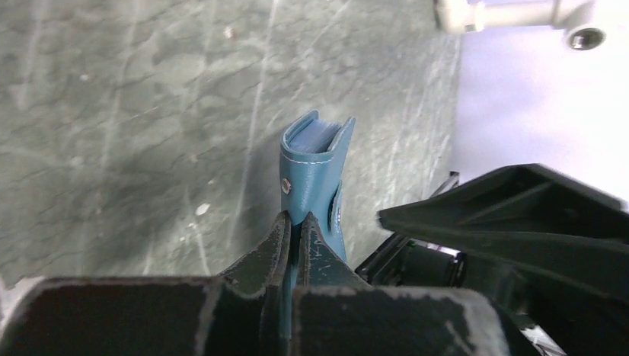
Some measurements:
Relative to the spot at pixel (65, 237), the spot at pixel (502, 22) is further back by 252 mm.
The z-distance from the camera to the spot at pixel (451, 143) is 582 mm.
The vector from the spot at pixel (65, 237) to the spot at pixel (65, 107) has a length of 50 mm.
